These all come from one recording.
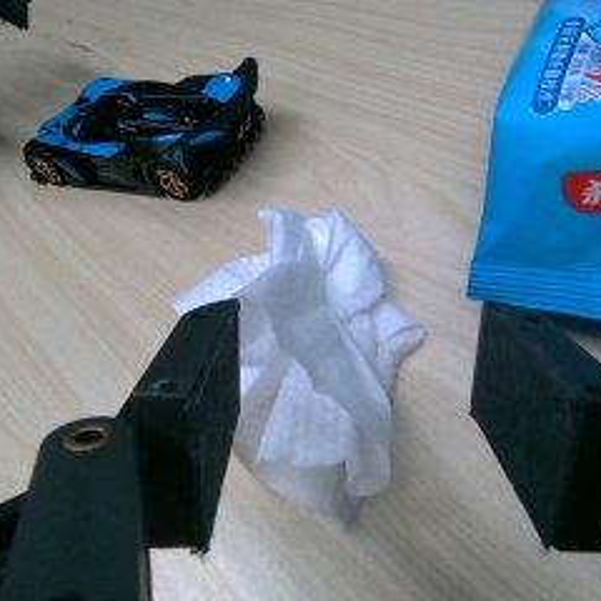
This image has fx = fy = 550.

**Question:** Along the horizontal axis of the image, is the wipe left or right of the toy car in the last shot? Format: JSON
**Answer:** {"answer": "right"}

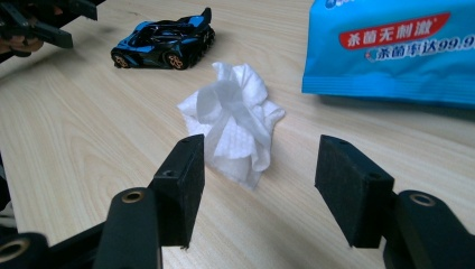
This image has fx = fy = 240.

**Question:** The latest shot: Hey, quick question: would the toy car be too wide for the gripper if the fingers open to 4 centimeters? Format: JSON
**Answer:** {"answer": true}

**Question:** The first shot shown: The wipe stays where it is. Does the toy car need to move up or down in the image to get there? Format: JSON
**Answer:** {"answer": "down"}

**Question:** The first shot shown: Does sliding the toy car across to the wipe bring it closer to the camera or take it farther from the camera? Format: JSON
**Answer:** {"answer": "closer"}

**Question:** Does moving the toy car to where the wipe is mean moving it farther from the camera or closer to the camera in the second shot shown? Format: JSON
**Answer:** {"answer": "closer"}

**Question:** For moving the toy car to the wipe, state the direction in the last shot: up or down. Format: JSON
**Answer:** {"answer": "down"}

